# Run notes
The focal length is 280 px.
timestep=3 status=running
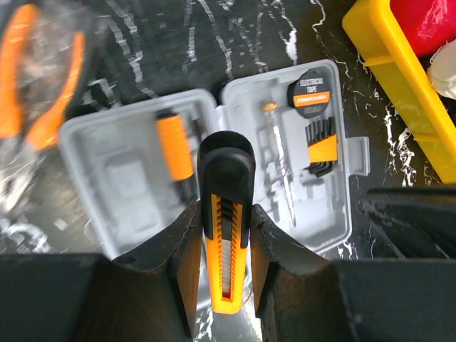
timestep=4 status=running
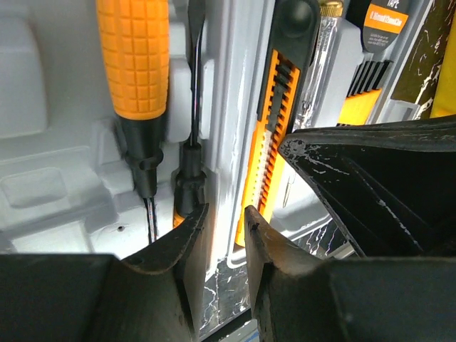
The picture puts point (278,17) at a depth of 11 cm.
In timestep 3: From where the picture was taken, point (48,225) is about 23 cm away.
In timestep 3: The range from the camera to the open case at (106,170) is 23 cm.
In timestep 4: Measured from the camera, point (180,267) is 7 cm away.
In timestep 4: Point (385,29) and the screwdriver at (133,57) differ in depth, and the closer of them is the screwdriver at (133,57).
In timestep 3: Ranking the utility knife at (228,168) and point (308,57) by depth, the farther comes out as point (308,57).
